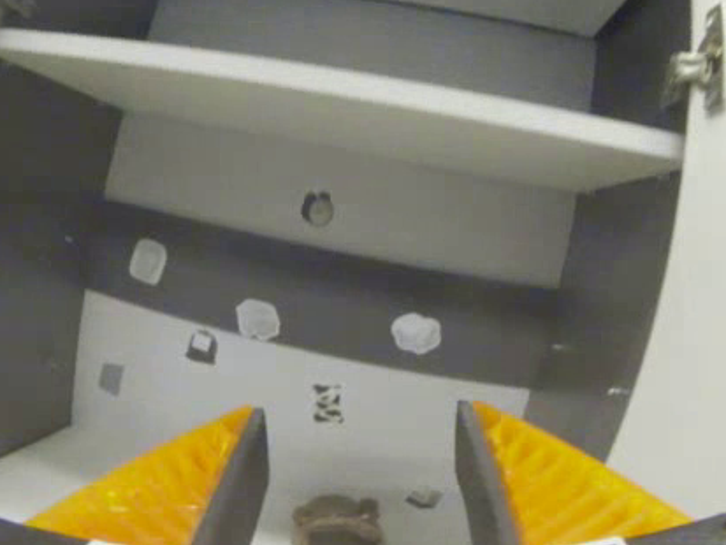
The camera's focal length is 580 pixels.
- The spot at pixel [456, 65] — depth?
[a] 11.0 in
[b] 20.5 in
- b
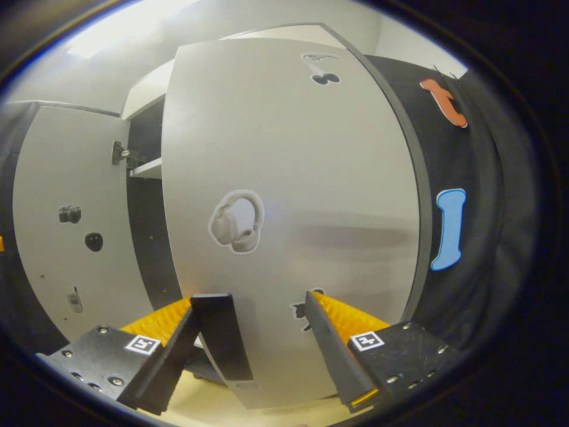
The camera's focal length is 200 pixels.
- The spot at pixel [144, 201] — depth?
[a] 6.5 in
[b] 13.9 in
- b
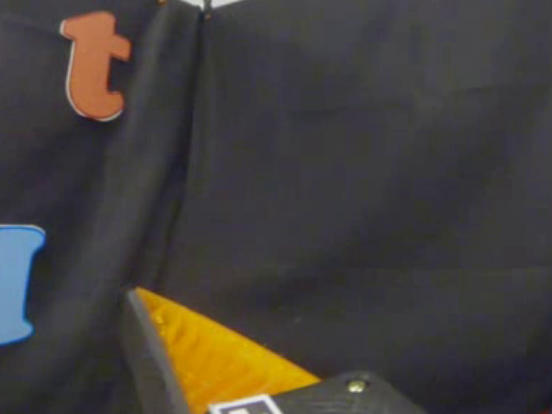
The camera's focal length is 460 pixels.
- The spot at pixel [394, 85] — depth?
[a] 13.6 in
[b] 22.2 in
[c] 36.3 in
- c
